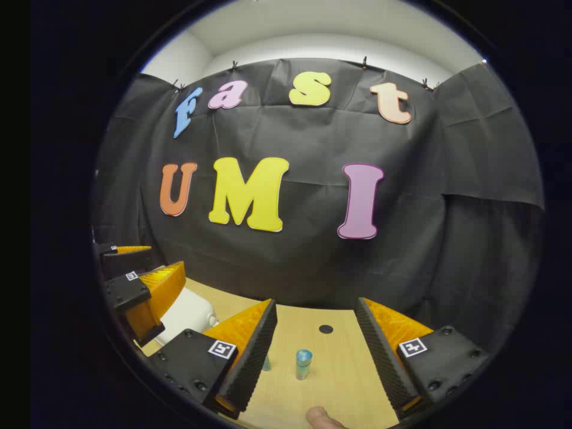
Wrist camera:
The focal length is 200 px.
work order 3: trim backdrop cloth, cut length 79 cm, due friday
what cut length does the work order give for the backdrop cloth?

79 cm

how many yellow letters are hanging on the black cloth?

there are two yellow letters.

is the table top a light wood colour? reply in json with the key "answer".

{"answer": "yes"}

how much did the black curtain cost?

i can't tell the price of the curtain from the photo.

The spot at (303, 363) — depth, in inches? Just the number.

11.4

